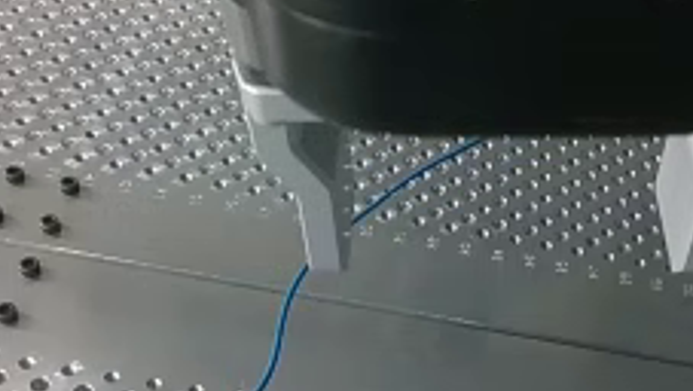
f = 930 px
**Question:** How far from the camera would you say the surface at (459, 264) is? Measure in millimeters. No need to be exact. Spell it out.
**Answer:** five hundred thirty-eight millimetres

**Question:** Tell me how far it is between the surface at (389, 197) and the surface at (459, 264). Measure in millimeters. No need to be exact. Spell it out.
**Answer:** sixty-one millimetres

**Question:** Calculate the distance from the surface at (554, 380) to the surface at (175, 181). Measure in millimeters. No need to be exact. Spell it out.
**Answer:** two hundred forty-five millimetres

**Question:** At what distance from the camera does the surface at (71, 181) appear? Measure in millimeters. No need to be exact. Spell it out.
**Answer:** five hundred forty-one millimetres

